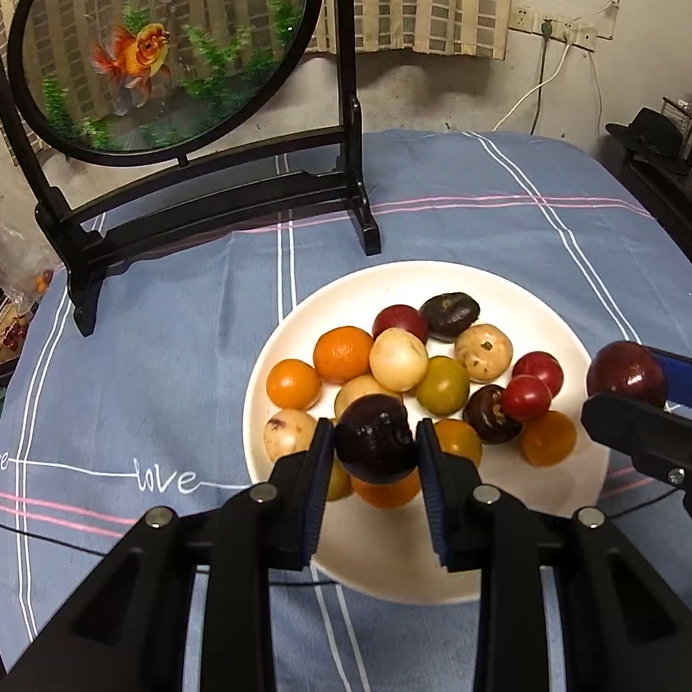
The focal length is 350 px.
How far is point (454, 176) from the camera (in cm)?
40.8
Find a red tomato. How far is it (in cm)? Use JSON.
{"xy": [540, 365], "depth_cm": 22.5}
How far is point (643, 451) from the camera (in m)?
0.069
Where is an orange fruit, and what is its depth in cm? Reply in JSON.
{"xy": [343, 350], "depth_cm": 23.0}
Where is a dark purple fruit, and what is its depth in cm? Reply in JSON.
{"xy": [374, 443], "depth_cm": 11.0}
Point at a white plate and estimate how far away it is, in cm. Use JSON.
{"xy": [380, 551], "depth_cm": 18.6}
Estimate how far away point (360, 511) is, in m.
0.205
